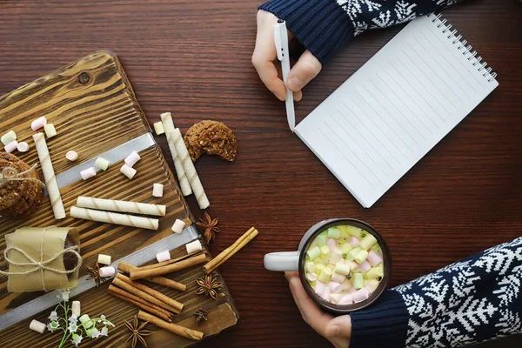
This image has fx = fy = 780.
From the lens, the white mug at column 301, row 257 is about 796 mm away.
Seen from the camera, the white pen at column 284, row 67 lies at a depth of 855 mm.
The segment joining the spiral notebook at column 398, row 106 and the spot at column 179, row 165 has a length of 254 mm.
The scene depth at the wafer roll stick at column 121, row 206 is 842 mm.
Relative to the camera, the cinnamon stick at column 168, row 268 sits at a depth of 836 mm.
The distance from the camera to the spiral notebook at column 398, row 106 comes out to 877 mm.
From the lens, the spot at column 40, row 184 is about 836 mm away.
